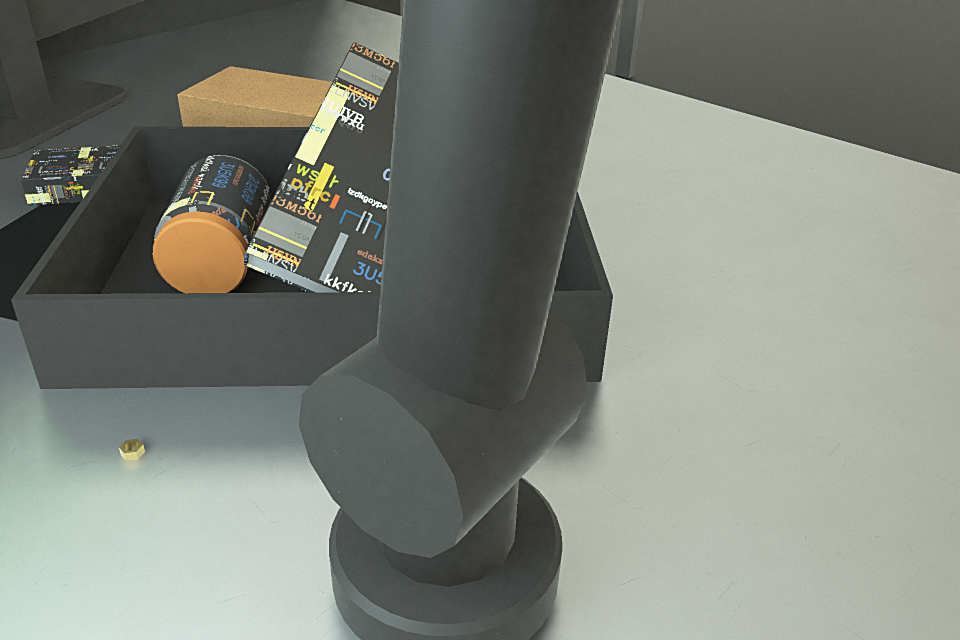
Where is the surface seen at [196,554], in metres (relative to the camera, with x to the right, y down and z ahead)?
(-0.162, 0.134, 0.496)

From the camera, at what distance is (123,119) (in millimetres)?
1027

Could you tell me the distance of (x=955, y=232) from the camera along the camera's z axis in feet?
2.790

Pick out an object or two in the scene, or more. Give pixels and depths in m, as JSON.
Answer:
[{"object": "nut", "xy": [132, 449], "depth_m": 0.566}]

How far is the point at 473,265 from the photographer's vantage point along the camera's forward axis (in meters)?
0.325

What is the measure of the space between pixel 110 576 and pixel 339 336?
0.208 metres

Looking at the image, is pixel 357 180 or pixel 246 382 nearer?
pixel 246 382

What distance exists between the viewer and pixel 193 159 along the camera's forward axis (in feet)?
2.732

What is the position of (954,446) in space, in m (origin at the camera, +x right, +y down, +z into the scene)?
(0.323, 0.086, 0.591)

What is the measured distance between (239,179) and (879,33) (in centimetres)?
365.0

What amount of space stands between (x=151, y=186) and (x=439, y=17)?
64.9 cm

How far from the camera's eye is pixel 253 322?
1.941ft

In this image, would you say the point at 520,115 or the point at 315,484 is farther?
the point at 315,484

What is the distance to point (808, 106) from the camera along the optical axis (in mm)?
2908

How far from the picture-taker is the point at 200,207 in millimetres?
676

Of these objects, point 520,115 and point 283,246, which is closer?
point 520,115

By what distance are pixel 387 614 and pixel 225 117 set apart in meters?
0.644

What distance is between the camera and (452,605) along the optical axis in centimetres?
43.1
